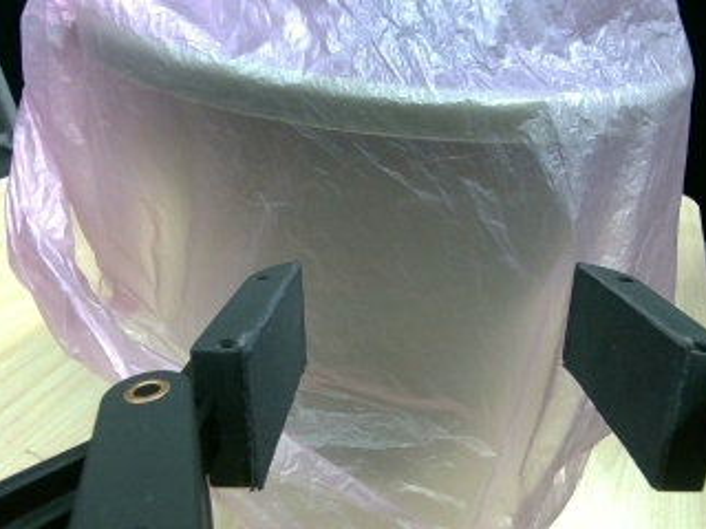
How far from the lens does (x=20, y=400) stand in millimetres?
272

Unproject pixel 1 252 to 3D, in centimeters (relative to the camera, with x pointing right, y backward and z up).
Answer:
(-25.7, -37.3, 0.9)

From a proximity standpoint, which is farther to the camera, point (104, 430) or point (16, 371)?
point (16, 371)

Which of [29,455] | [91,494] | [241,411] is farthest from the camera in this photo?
[29,455]

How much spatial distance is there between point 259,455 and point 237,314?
2.3cm

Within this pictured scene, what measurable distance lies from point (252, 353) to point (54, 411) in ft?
0.816

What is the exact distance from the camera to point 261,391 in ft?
0.258

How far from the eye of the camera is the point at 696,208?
484 mm

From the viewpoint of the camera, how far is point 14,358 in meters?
0.294

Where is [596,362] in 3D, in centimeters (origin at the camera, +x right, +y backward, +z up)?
(4.8, -8.9, -1.9)

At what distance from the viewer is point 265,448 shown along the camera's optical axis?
8.0 centimetres

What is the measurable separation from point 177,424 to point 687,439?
0.074 meters

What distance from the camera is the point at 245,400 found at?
7.3 cm

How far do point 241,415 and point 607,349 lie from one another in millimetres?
66

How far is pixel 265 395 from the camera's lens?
8.0 cm

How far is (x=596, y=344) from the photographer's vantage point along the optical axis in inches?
3.51

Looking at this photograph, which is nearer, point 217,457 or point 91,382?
point 217,457
